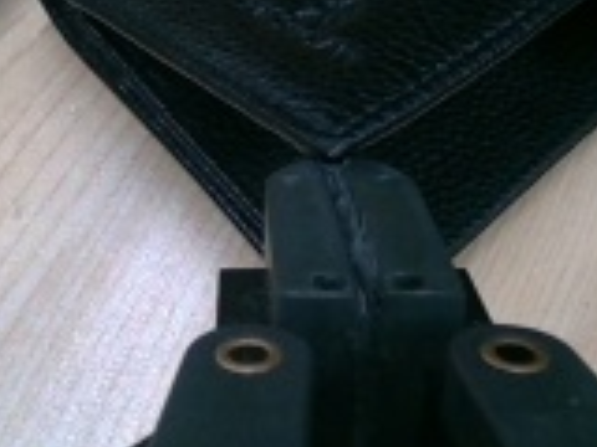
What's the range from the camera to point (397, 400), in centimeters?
The depth is 8.0 centimeters.

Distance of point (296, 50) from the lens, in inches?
Approximately 4.6 inches.

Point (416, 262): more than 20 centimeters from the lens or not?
No.

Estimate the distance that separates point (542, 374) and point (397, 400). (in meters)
About 0.015 meters apart.

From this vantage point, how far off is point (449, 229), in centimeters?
Estimated at 14.9 centimeters.

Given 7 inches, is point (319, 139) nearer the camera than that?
Yes.

